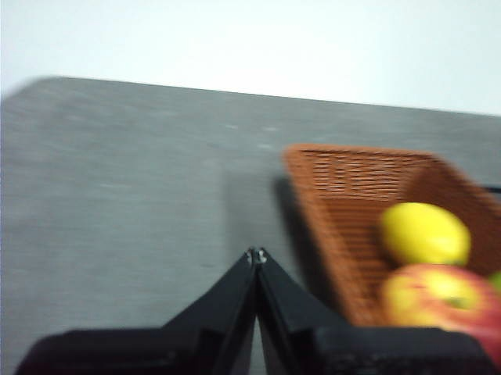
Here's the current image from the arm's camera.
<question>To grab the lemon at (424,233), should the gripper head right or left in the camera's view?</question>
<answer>Right.</answer>
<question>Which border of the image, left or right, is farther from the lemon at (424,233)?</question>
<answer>Left.</answer>
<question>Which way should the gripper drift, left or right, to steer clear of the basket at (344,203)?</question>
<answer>Left.</answer>
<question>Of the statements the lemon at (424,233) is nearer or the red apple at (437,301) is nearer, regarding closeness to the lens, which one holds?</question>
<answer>The red apple is nearer.</answer>
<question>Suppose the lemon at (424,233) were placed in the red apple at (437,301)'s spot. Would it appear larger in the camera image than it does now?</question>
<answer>Yes.</answer>
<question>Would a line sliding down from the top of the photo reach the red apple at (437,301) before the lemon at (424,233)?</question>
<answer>No.</answer>
